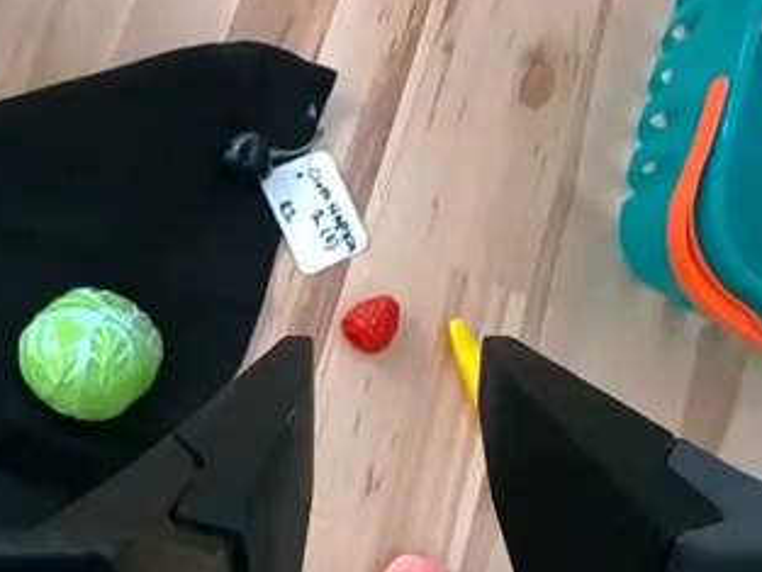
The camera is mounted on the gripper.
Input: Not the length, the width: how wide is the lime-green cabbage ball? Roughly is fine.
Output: About 0.05m, judging by the image.
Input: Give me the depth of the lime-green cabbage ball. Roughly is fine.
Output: 0.29m.
